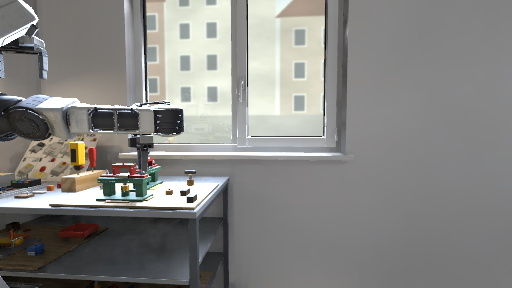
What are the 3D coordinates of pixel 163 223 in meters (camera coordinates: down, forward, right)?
(0.455, 1.262, -0.529)

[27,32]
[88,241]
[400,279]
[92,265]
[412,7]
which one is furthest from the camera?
[400,279]

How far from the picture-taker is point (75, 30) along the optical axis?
1.39 metres

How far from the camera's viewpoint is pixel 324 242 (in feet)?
4.40

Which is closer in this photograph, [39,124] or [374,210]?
[39,124]

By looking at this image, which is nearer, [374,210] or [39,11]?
[374,210]

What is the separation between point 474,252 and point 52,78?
9.126ft

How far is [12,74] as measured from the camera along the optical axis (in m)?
1.27

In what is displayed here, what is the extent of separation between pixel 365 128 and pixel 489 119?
673 mm

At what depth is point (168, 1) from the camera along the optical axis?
10.147 feet

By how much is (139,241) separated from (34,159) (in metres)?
0.84

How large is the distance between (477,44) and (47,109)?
1.91 meters

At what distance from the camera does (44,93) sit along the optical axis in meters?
1.43

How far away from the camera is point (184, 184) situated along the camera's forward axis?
1.09 m

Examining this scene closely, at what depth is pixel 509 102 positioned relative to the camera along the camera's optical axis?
122.5 cm

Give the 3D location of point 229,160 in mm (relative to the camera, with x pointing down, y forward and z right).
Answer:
(102, 1359, -163)

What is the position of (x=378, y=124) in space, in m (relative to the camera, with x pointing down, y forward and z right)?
(-0.113, 1.283, 0.712)

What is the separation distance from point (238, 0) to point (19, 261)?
5.442 feet

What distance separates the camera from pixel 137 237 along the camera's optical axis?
109.5cm

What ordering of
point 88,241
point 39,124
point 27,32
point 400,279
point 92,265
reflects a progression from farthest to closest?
point 400,279 > point 88,241 > point 92,265 > point 27,32 > point 39,124

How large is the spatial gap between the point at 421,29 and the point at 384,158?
29.54 inches

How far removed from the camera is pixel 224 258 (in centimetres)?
132.7

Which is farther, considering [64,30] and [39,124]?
[64,30]
